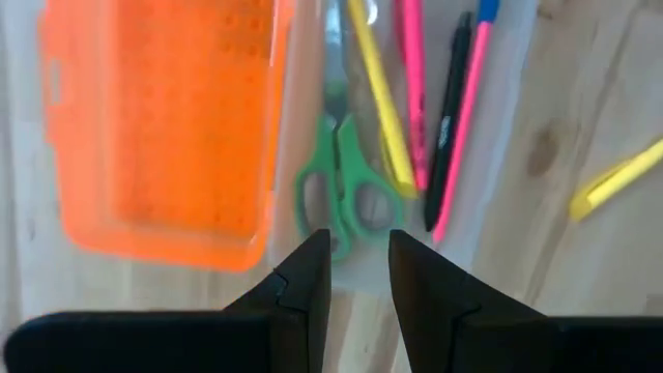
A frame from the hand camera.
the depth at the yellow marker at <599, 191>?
About 23.2 cm.
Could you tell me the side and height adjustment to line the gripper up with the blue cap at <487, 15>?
8.3 cm right; 8.6 cm up.
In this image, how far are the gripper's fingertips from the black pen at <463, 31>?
About 16.8 cm.
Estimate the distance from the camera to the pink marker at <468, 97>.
About 21.9 cm.
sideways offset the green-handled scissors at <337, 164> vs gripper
0.8 cm left.
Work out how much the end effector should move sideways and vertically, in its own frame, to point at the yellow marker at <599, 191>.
17.5 cm right; 2.5 cm down.
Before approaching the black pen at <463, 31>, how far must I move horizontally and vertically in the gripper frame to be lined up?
7.0 cm right; 7.7 cm up.
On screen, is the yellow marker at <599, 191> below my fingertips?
No.
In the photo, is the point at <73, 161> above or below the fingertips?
Above.
